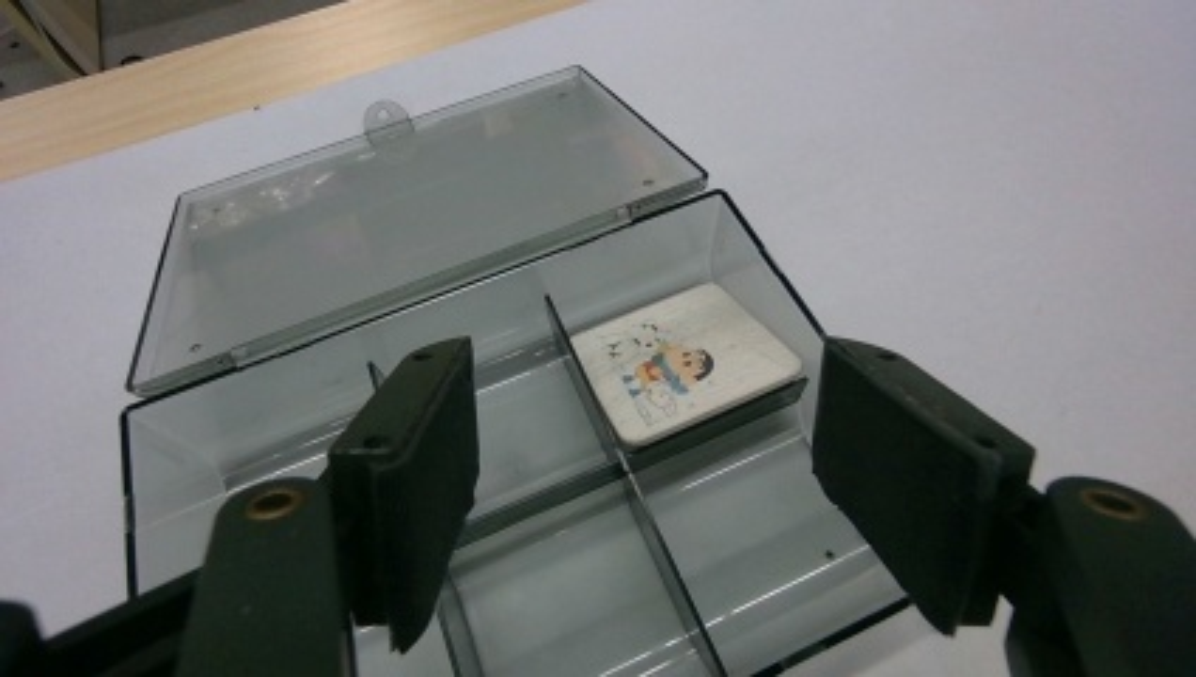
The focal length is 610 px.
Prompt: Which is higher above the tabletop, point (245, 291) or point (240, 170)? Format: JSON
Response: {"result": "point (245, 291)"}

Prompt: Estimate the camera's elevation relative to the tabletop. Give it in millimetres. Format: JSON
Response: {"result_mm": 192}

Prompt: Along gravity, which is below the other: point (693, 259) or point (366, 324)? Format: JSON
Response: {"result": "point (693, 259)"}

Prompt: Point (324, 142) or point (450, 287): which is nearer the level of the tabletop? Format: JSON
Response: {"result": "point (324, 142)"}

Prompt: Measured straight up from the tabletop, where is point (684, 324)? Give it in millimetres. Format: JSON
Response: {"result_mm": 18}

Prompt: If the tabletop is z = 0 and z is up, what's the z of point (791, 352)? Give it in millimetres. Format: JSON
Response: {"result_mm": 29}

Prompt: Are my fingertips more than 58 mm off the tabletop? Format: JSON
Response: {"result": true}

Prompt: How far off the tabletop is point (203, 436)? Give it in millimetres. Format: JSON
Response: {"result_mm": 20}

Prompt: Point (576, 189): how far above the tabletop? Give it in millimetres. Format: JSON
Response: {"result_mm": 20}

